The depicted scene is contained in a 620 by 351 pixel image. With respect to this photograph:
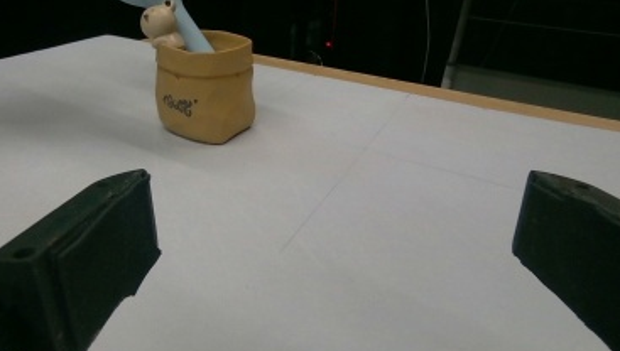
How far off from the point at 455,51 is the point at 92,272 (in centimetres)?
169.1

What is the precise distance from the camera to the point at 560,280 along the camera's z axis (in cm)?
8.2

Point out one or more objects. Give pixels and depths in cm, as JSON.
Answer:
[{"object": "holder", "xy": [203, 88], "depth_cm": 27.8}]

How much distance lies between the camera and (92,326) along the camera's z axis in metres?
0.06

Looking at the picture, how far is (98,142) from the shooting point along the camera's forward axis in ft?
0.99

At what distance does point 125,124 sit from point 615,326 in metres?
0.35

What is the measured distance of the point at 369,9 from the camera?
1.72m

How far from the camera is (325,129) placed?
1.110 feet

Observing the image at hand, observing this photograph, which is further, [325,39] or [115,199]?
[325,39]

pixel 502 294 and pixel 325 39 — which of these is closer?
pixel 502 294

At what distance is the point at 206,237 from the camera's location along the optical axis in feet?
0.70

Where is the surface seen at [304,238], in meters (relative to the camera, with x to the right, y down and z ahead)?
(-0.003, 0.037, 0.215)

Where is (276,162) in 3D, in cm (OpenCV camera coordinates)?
(-2.6, -1.0, 28.5)

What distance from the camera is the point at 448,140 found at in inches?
12.76

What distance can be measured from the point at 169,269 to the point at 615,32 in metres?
1.72

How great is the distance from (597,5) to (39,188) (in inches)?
44.73

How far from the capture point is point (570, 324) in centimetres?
17.3

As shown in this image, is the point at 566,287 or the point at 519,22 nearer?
the point at 566,287
